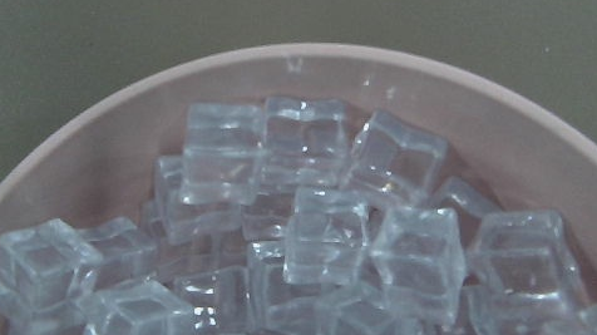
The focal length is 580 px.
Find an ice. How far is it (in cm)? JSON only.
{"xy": [415, 251], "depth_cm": 16.8}
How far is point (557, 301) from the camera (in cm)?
16.5
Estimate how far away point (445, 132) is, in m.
0.194
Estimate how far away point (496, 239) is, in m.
0.171
